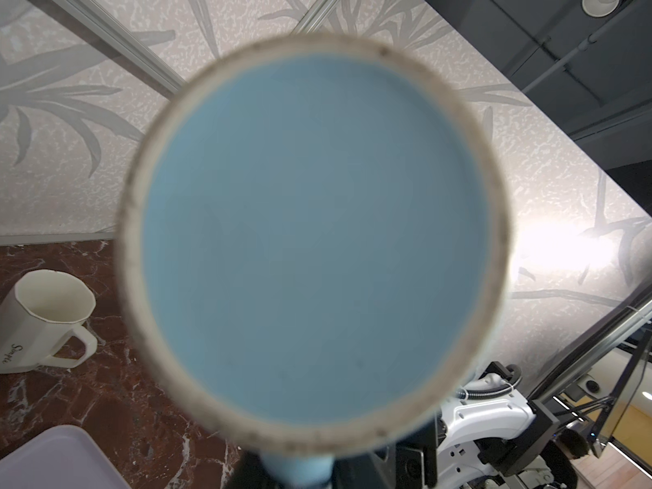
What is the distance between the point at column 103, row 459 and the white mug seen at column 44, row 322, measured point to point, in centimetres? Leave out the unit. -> 18.2
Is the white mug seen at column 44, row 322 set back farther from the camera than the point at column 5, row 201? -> No.
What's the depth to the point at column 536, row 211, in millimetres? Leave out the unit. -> 719
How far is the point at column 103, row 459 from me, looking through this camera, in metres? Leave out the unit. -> 0.334
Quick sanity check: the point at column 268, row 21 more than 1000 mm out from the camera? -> No.
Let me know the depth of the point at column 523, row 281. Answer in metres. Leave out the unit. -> 0.733
